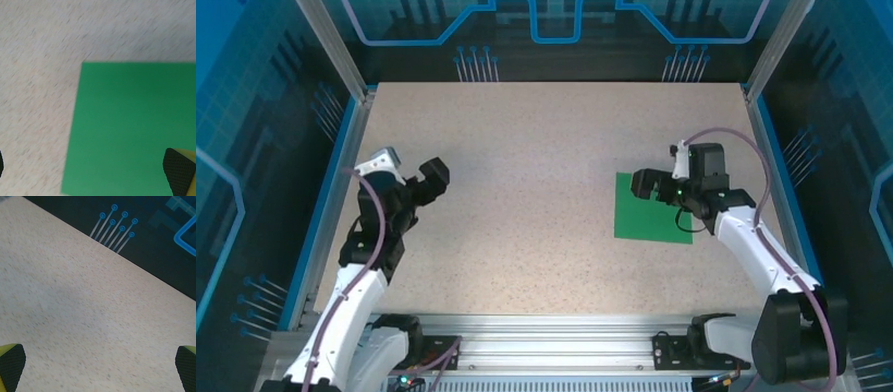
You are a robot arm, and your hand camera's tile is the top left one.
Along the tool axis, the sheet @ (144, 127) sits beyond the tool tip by 10.0 cm.
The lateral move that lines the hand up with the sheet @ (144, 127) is 7.7 cm to the right.
